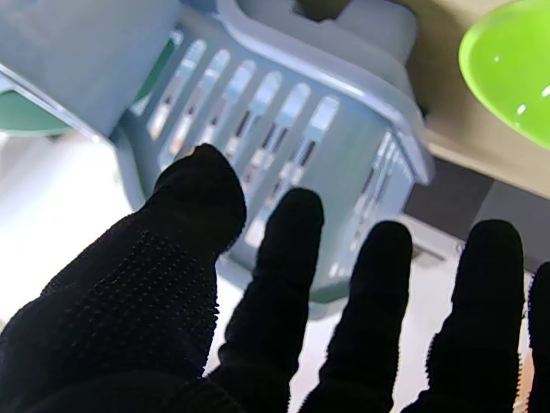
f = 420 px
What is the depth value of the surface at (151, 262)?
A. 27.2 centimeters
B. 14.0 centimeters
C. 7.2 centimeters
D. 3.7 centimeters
C
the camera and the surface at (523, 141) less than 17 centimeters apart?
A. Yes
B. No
B
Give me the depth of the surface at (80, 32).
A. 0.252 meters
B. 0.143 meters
A
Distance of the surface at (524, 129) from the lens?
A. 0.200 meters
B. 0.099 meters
A
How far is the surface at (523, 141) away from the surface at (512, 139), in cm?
1.2 centimeters.
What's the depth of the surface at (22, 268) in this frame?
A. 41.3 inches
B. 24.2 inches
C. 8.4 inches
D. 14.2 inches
A
